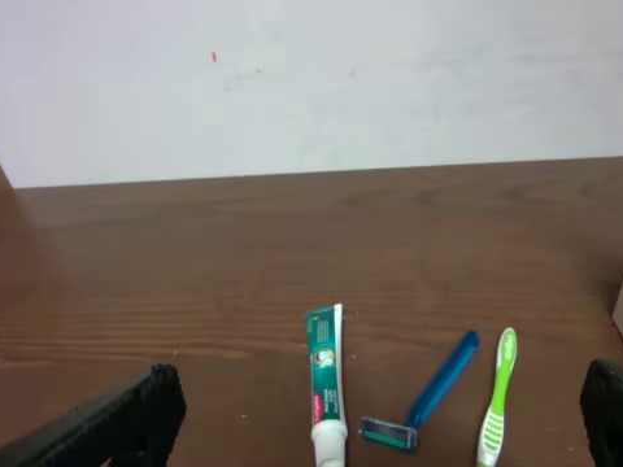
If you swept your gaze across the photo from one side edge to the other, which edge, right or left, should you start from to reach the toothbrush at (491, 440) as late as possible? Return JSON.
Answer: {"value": "left"}
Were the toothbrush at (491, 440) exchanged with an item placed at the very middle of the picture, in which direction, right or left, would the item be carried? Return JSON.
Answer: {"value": "right"}
